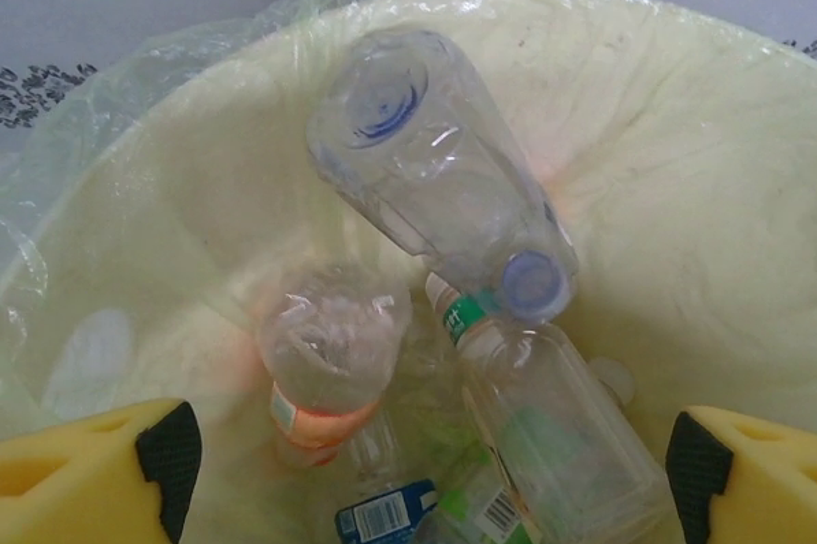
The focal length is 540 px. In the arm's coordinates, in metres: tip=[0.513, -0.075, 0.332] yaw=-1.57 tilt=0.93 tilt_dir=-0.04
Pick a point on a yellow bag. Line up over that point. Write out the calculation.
Yellow bag: at (684, 174)
Where the gripper would land: (406, 485)
Gap right in the picture ≈ 0.099 m
Gap up in the picture ≈ 0.102 m
Picture right, in the arm's axes = (cos(yaw), sin(yaw)) = (cos(-1.57), sin(-1.57)) = (0.001, -1.000)
Picture up, in the arm's axes = (-sin(yaw), cos(yaw)) = (1.000, 0.001)
Move = gap right × picture right + gap up × picture up = 0.099 × (0.001, -1.000) + 0.102 × (1.000, 0.001) = (0.102, -0.099) m
Target = tip + move = (0.513, -0.075) + (0.102, -0.099) = (0.615, -0.174) m
Distance to move = √(0.102² + (-0.099)²) = 0.142 m
Lined up already (within 0.02 m)? 0.142 ≥ 0.02, so no
